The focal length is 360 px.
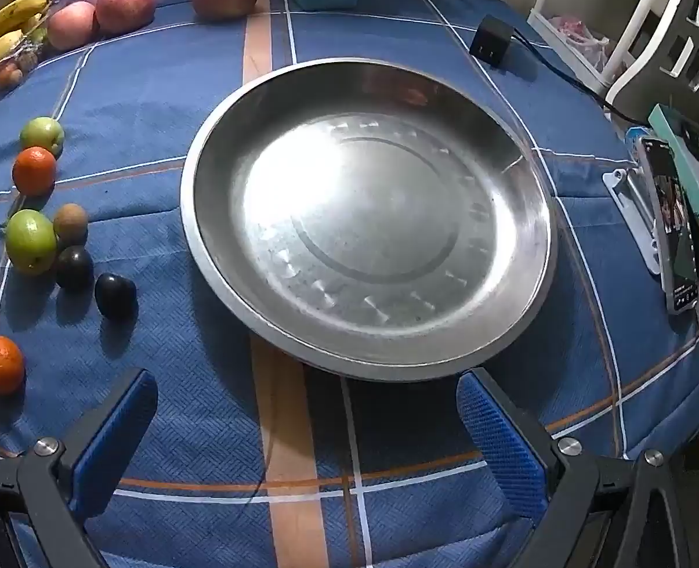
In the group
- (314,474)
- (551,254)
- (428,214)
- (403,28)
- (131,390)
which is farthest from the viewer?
(403,28)

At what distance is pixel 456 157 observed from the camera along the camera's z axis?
0.821ft

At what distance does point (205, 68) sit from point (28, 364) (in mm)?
277

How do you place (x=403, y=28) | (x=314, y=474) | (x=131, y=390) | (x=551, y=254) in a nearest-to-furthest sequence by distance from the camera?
(x=131, y=390) → (x=314, y=474) → (x=551, y=254) → (x=403, y=28)

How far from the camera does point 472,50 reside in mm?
316

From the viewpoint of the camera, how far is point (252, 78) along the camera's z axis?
0.253 m

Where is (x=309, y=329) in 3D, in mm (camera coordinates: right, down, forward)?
(-20, 23, 180)

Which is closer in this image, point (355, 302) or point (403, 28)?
point (355, 302)

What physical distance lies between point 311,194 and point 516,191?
0.474 ft

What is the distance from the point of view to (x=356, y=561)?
0.464ft

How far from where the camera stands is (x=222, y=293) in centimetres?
15.7

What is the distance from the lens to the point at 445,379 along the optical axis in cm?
18.6

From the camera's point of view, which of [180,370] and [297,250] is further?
[297,250]

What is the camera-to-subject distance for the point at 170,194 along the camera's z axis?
0.207 metres

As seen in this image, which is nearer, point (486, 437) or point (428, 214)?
point (486, 437)

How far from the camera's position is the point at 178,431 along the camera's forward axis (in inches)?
6.21

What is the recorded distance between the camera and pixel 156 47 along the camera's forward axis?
26.7cm

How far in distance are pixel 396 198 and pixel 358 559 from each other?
217 mm

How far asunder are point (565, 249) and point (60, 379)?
35.2 centimetres

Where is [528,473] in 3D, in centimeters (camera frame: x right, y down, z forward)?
(4.4, 4.5, 6.9)

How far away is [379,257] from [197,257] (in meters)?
0.105

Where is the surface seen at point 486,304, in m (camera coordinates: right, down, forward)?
(0.083, 0.013, 0.202)

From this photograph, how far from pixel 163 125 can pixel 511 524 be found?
358 mm
